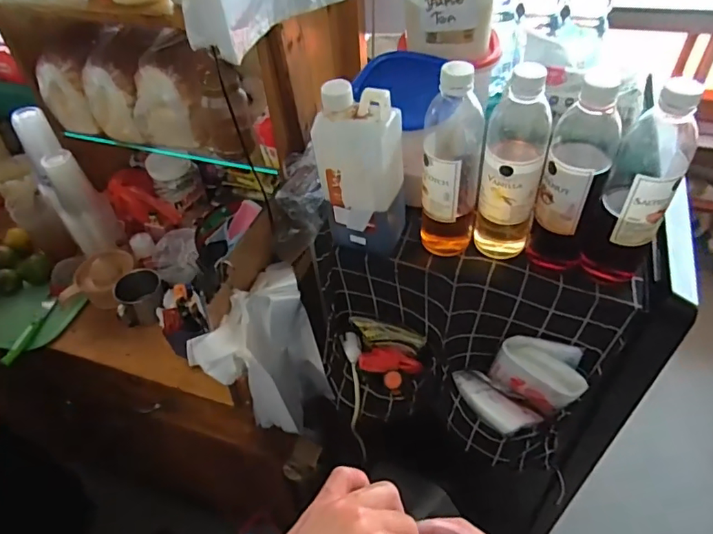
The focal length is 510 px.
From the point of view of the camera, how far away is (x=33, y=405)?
4.282ft

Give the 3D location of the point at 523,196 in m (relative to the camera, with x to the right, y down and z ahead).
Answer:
(0.185, -0.078, 0.568)

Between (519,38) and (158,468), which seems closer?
(519,38)

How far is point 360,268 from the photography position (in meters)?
0.69

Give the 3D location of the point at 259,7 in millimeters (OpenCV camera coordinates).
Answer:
(-113, -301, 596)

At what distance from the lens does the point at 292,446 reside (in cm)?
100.1

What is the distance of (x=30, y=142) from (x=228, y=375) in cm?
65.8

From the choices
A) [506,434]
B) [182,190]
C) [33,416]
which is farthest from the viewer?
[33,416]

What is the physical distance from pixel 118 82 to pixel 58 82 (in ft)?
0.40

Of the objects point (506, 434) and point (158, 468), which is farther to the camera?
point (158, 468)

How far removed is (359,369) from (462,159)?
1.073 ft

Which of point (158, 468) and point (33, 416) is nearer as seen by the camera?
point (33, 416)

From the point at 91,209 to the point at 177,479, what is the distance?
0.88 metres

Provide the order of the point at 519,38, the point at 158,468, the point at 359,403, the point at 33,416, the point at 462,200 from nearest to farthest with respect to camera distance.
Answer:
1. the point at 462,200
2. the point at 359,403
3. the point at 519,38
4. the point at 33,416
5. the point at 158,468

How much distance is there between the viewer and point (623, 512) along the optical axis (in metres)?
1.43

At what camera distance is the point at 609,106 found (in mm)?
478

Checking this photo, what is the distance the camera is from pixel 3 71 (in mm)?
1231

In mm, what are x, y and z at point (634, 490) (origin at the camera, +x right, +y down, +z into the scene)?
(805, 648, 1490)

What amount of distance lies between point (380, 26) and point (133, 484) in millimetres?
1335

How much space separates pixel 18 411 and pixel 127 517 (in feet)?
1.35

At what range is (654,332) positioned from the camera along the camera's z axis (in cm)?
61.8

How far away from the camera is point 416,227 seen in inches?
27.30

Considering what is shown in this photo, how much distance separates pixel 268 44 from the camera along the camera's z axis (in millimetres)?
699
